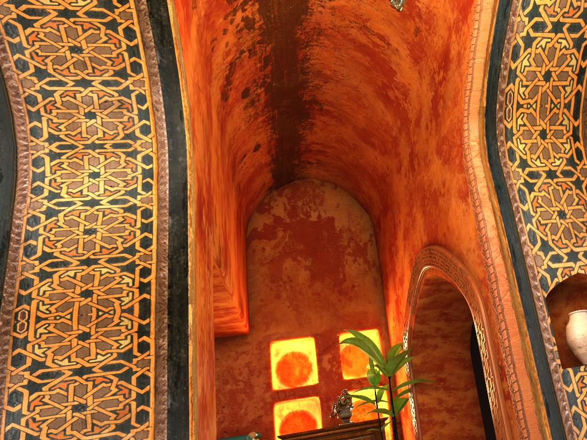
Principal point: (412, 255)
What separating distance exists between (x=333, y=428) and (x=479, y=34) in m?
5.03

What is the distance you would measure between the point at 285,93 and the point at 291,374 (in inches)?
171

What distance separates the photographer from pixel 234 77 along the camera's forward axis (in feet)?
16.2

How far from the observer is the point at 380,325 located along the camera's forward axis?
7650mm

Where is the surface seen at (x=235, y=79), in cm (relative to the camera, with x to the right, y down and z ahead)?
(-182, -179, 498)

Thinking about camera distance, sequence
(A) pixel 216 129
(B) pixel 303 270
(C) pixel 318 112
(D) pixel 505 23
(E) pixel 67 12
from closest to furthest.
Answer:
(E) pixel 67 12
(D) pixel 505 23
(A) pixel 216 129
(C) pixel 318 112
(B) pixel 303 270

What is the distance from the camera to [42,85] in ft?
9.78

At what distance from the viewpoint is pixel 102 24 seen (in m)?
2.92

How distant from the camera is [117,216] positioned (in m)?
3.04

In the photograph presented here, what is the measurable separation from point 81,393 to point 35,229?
1044mm

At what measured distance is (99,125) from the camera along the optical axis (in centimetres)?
312

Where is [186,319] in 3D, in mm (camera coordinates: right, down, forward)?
(-1342, 389, 2923)

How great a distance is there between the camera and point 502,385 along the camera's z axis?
12.0 feet

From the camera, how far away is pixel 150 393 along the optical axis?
275cm

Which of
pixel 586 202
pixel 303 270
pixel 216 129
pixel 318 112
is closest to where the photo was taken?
pixel 586 202

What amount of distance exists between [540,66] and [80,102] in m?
3.19

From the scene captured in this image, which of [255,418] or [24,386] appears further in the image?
[255,418]

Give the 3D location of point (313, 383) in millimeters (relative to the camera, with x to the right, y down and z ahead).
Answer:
(-1535, 2075, 7877)

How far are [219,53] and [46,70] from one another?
1703 millimetres

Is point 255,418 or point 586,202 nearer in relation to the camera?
point 586,202

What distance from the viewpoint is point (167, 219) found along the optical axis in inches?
122

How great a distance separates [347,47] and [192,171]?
9.36 ft
